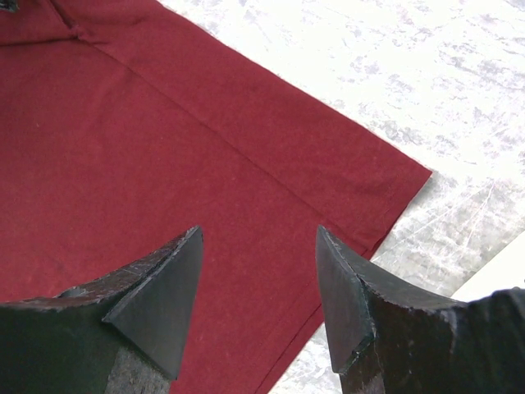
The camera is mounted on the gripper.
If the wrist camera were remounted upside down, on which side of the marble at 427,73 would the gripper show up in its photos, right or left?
right

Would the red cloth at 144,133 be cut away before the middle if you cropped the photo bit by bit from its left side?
yes

